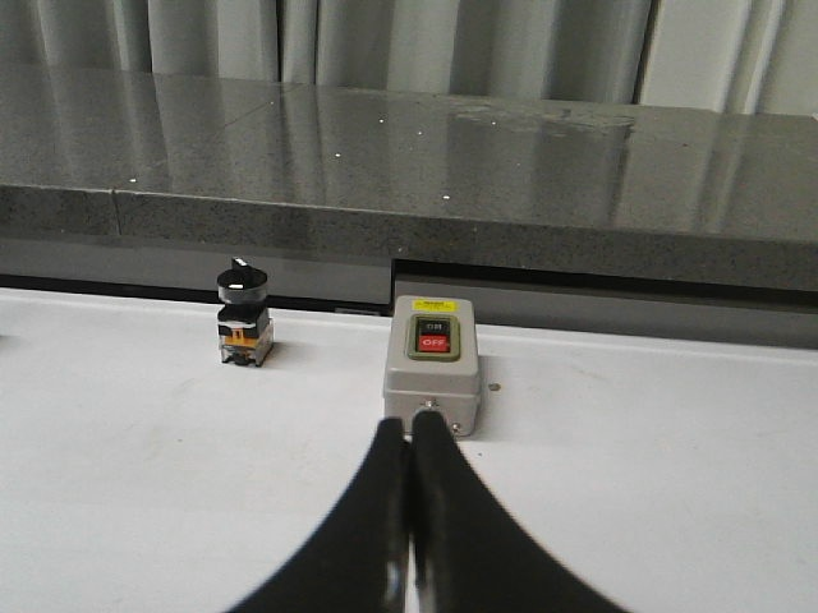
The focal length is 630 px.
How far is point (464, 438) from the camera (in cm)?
39.6
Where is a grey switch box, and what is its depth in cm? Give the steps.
Position in the image: (432, 364)
Opposite edges: (386, 363), (478, 367)
Size in the image = sqrt((478 - 386)^2 + (367 - 363)^2) = 92 px
Real size ≈ 5.6 cm
Depth = focal length * real size / size in the image = 630 * 5.6 / 92 = 38.3 cm
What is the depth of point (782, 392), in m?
0.46
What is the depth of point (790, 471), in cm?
38.5
